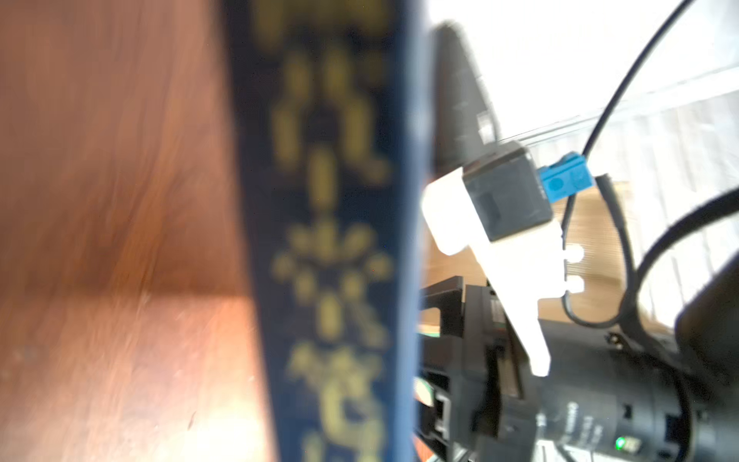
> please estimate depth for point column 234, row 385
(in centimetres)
18.3 centimetres
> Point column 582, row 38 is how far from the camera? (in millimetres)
514 millimetres
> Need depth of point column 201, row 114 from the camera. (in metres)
0.183 metres
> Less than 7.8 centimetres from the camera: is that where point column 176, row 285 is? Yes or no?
no
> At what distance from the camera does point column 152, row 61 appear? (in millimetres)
164 millimetres
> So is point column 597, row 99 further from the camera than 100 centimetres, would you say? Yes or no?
no
